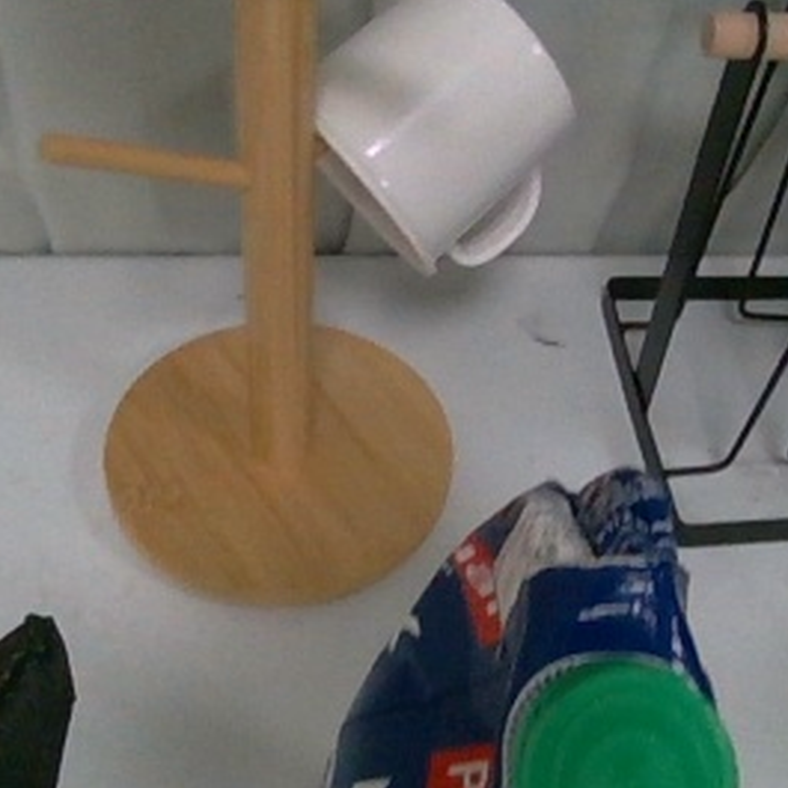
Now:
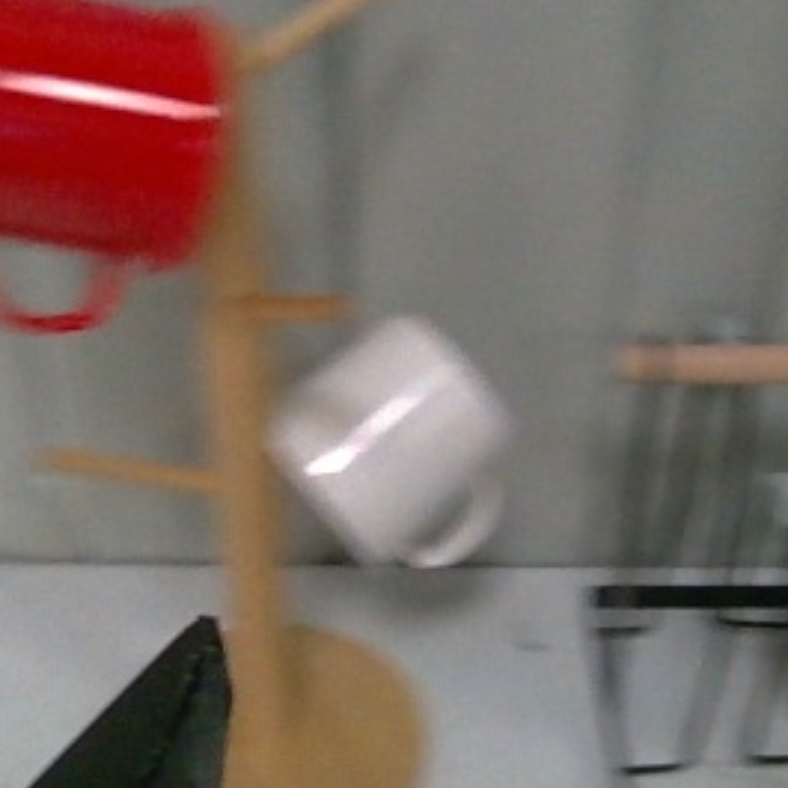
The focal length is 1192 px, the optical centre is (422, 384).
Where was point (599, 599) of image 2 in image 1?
[628, 290]
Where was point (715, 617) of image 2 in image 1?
[739, 308]
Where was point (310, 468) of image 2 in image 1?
[351, 153]
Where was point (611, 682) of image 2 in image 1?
[638, 379]
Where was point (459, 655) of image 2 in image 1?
[471, 353]
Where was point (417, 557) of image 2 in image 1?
[461, 252]
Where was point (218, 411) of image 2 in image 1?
[253, 89]
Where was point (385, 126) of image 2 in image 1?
out of view
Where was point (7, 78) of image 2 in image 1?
out of view
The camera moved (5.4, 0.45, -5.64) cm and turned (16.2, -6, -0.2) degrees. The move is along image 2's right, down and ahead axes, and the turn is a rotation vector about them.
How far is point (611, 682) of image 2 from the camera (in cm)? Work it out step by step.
Match in image 1: (638, 379)
Lens distortion: small
Without the rotation = (638, 379) rotated by (-16.2, 6, 0.2) degrees = (782, 731)
Parallax in x = 782 - 611 = 171 px
Pixels from centre = 782 - 422 = 360 px
Depth = (focal length * move right - pixels from centre * move ahead) / parallax = (1192 * 5.4 - 360 * (-5.64)) / 171 = (6436.8 - (-2030.4)) / 171 = 8467.2 / 171 = 49.5 cm
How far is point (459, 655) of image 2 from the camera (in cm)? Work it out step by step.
Match in image 1: (471, 353)
Lens distortion: small
Without the rotation = (471, 353) rotated by (-16.2, 6, 0.2) degrees = (601, 699)
Parallax in x = 601 - 459 = 142 px
Pixels from centre = 601 - 422 = 179 px
Depth = (focal length * move right - pixels from centre * move ahead) / parallax = (1192 * 5.4 - 179 * (-5.64)) / 142 = (6436.8 - (-1009.56)) / 142 = 7446.36 / 142 = 52.4 cm
